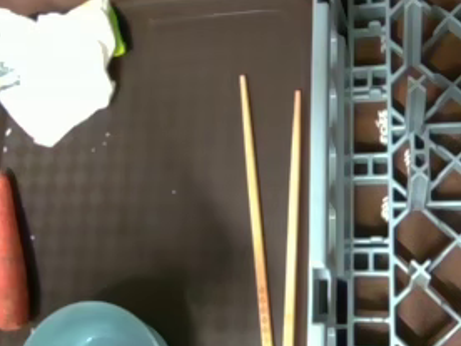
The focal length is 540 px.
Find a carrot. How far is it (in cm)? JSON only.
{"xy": [9, 291], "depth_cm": 42.3}
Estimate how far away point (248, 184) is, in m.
0.414
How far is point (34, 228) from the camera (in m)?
0.455
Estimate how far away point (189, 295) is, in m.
0.409
